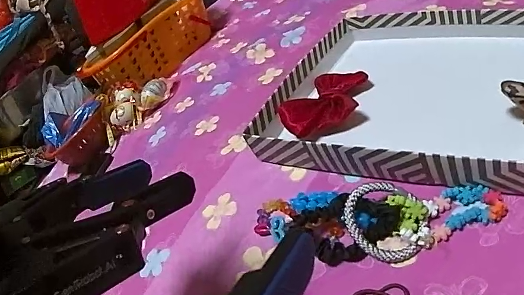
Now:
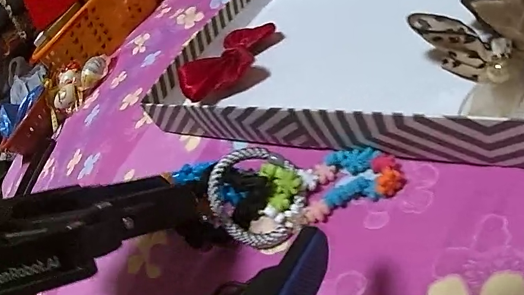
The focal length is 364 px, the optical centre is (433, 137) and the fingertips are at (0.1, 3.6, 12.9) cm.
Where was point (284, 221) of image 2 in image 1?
[417, 240]
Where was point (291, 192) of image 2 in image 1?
[418, 217]
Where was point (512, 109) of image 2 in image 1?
out of view
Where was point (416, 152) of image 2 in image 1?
[517, 189]
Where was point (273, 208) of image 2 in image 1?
[408, 230]
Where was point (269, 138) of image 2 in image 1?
[387, 175]
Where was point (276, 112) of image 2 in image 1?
[405, 155]
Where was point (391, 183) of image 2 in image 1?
[500, 212]
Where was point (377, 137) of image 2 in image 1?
[490, 177]
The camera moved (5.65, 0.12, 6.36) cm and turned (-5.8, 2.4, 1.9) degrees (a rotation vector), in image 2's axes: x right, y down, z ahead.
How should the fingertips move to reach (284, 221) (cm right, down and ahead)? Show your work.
In image 1: (417, 240)
Lens distortion: too large to triangulate
Depth ~ 16.9 cm
Right of the camera ~ -7.5 cm
Down from the camera ~ 4.2 cm
From the fingertips = (right, down, depth) - fingertips = (-7.5, 4.2, 16.9) - (0.1, 3.6, 12.9) = (-7.6, 0.6, 4.0) cm
Would the fingertips close on that exact spot? no
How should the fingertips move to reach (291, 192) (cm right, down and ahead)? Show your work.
In image 1: (418, 217)
Lens distortion: too large to triangulate
Depth ~ 18.3 cm
Right of the camera ~ -7.6 cm
Down from the camera ~ 2.9 cm
From the fingertips = (right, down, depth) - fingertips = (-7.6, 2.9, 18.3) - (0.1, 3.6, 12.9) = (-7.7, -0.7, 5.4) cm
Would the fingertips close on that exact spot? no
